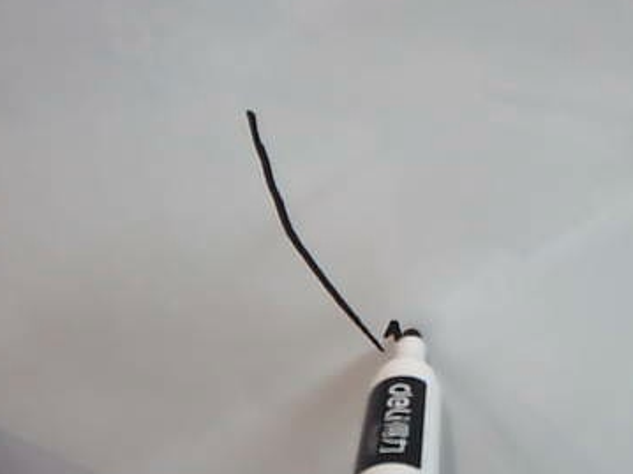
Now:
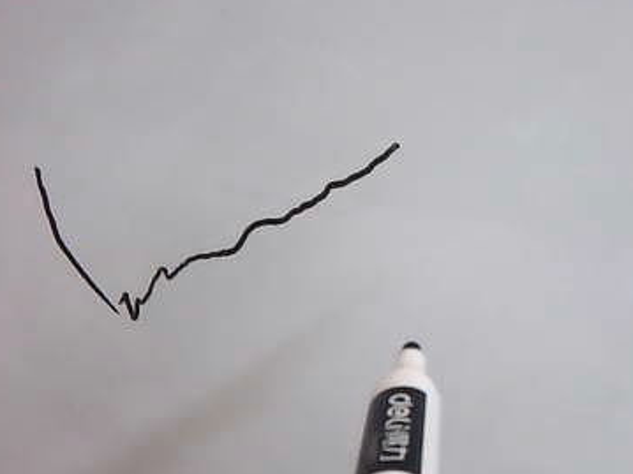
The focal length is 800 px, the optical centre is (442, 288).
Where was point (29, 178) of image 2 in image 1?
[240, 131]
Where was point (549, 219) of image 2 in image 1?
out of view
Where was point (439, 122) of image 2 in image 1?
out of view
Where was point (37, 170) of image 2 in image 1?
[252, 116]
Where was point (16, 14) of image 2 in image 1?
out of view
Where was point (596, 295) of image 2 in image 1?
out of view
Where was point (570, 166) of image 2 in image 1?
out of view
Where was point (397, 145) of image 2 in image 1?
out of view
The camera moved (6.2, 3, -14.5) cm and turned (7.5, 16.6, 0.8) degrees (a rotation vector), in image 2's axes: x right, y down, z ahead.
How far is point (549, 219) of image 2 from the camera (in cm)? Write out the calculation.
Same point in image 1: out of view, so can't triangulate
Depth ~ 27.3 cm
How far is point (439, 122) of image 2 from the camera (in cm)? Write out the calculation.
Same point in image 1: out of view, so can't triangulate
Depth ~ 26.9 cm
